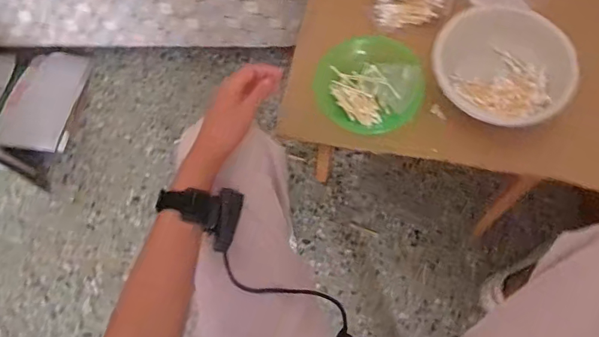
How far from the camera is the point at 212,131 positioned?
0.553 metres

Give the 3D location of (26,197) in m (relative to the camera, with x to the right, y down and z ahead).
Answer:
(-0.687, 0.073, 1.169)

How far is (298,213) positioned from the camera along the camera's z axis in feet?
3.750

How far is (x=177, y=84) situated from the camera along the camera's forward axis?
1.325 meters

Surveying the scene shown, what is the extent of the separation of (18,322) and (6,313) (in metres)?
0.035

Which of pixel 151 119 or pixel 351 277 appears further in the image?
pixel 151 119

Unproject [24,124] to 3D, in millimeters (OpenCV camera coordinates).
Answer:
(-721, -116, 1219)

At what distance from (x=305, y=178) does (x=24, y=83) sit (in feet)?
2.735

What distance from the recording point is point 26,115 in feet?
4.034

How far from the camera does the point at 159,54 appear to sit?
136.3cm

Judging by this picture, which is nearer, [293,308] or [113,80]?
[293,308]

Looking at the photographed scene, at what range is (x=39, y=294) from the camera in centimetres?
107.4

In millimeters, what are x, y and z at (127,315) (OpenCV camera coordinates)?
(-165, 141, 445)

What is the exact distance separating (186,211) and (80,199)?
79.5 cm

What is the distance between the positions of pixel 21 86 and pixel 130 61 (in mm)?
297

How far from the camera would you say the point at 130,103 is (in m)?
1.300

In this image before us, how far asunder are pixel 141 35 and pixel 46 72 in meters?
0.318

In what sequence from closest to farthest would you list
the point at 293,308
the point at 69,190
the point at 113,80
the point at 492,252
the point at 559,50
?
the point at 293,308 → the point at 559,50 → the point at 492,252 → the point at 69,190 → the point at 113,80

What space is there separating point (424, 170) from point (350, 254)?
0.910 feet

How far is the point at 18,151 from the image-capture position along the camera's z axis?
1.197m

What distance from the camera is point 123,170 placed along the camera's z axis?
121.6cm

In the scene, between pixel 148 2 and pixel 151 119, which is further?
pixel 151 119

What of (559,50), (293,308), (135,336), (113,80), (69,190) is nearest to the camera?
(135,336)
